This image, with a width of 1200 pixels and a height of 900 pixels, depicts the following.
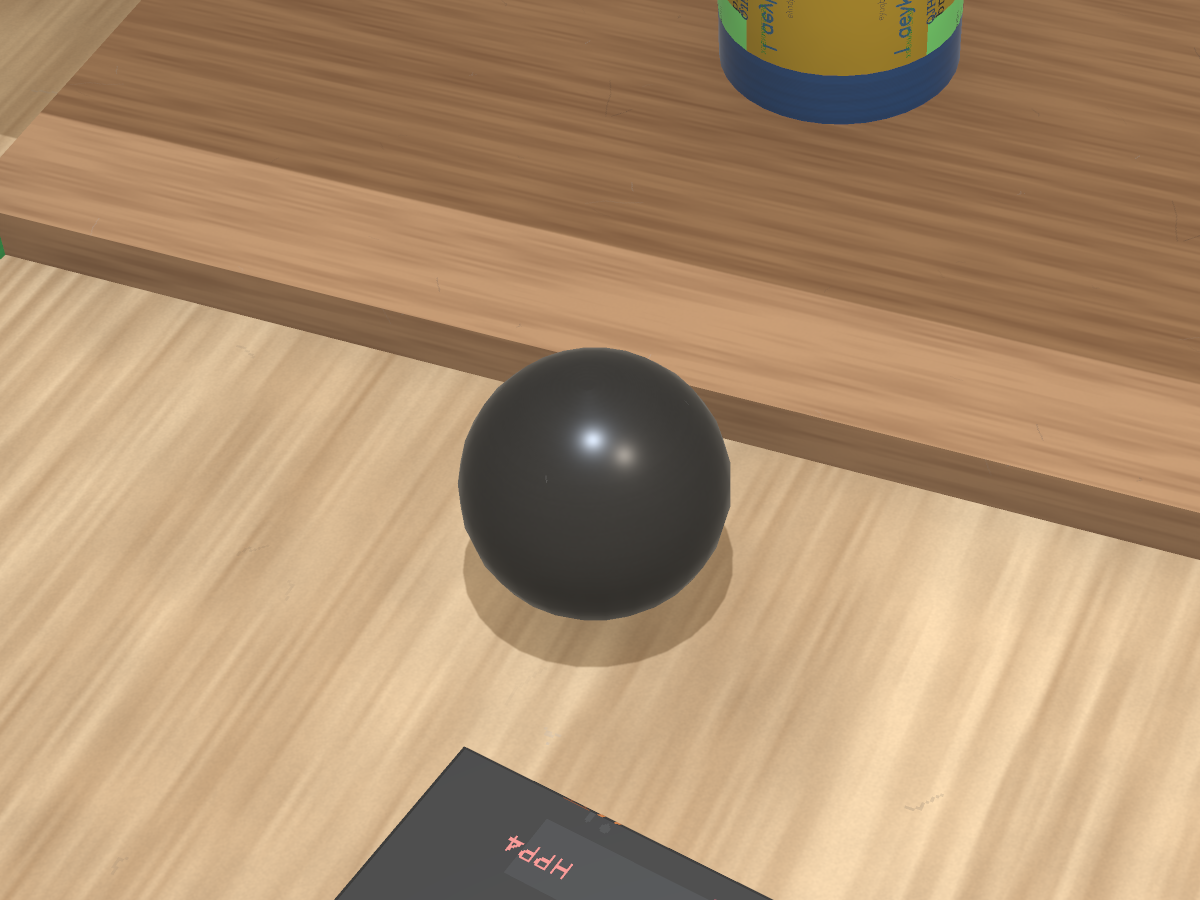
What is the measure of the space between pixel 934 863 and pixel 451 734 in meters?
0.102

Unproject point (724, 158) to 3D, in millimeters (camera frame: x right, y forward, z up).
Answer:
(31, 633, 72)

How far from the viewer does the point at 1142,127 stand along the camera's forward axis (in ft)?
2.077

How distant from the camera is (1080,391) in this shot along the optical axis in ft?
1.866

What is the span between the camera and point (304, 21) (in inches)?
26.84

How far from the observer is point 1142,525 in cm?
55.0

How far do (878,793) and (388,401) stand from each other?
15.7 cm

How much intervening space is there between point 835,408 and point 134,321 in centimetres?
17.4

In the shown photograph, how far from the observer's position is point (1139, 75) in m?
0.648

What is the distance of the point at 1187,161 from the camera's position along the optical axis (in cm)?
62.3

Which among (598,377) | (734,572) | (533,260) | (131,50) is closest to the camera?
(598,377)

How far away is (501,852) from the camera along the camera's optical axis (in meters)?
0.306

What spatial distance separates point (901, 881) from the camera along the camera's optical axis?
49.6 cm

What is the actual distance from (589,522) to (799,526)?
7.2cm

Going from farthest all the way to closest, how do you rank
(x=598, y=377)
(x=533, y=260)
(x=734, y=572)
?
(x=533, y=260)
(x=734, y=572)
(x=598, y=377)

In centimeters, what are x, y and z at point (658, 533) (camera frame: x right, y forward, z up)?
(1.2, 51.2, -1.7)

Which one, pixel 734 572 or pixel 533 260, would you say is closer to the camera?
pixel 734 572

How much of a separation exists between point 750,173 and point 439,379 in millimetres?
94

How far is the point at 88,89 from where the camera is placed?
0.665m

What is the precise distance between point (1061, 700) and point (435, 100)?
234mm

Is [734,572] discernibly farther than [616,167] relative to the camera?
No

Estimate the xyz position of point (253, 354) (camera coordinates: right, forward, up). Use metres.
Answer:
(-0.082, 0.611, 0.023)

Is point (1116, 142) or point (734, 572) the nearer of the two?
point (734, 572)
